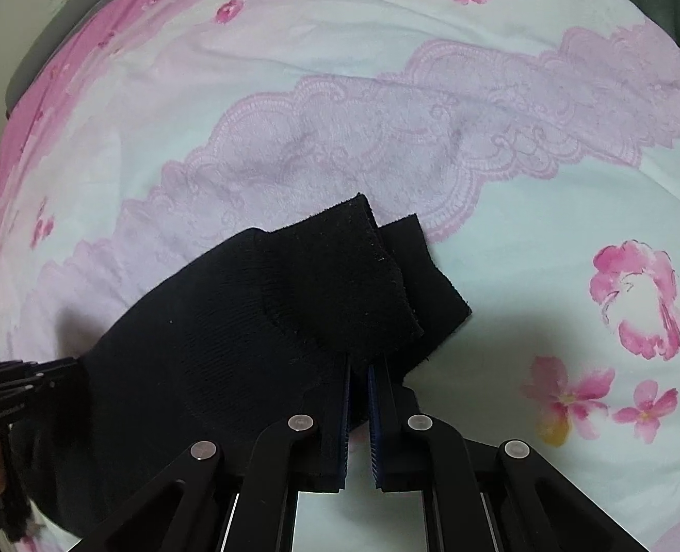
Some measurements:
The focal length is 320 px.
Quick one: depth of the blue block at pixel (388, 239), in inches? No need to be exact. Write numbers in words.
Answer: not visible
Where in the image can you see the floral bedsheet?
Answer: (534, 250)
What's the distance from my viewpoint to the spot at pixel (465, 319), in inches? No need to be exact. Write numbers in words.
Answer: six inches
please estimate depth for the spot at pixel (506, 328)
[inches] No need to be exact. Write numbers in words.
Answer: five inches
